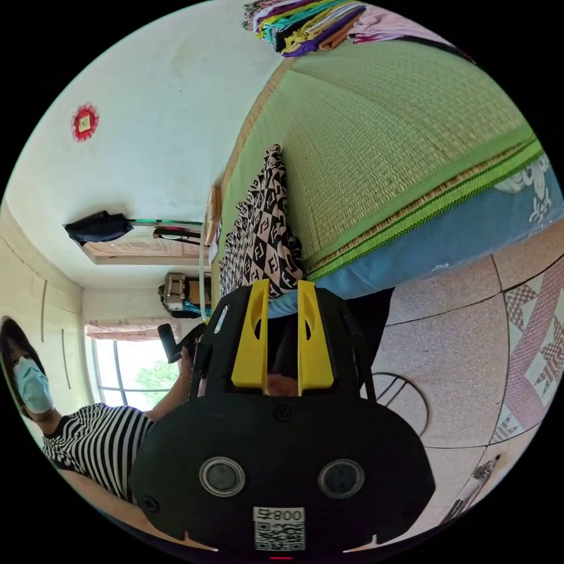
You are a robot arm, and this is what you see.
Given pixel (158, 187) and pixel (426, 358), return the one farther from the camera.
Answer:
pixel (158, 187)
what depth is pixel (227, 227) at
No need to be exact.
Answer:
90 centimetres
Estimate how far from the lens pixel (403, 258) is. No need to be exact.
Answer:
16 centimetres
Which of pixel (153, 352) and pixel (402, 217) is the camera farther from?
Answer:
pixel (153, 352)
